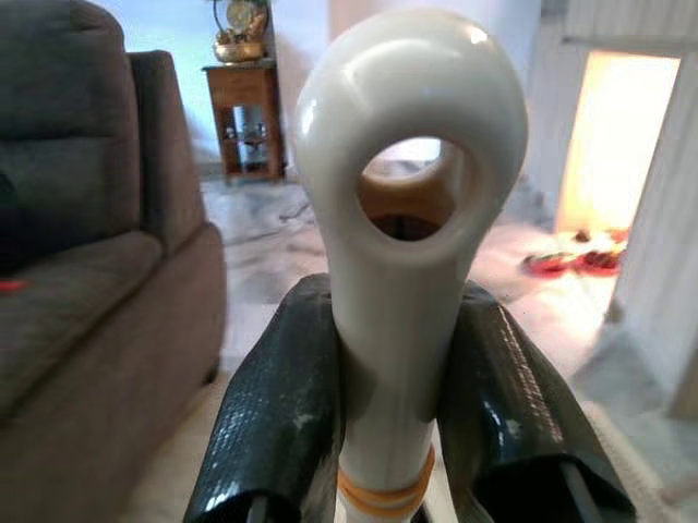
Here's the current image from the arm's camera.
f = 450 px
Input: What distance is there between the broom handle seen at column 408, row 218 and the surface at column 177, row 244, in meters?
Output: 0.962 m or so.
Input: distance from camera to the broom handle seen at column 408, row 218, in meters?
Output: It's roughly 0.069 m from the lens.
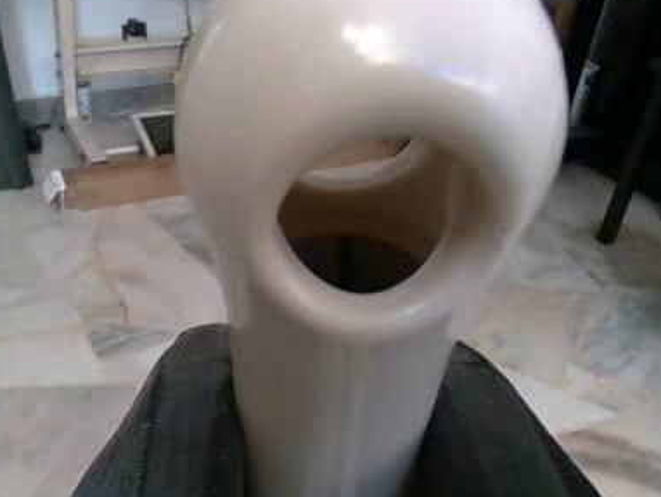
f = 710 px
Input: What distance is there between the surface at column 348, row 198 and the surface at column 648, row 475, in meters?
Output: 1.273 m or so.
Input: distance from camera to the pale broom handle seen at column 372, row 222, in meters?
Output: It's roughly 0.066 m from the lens.
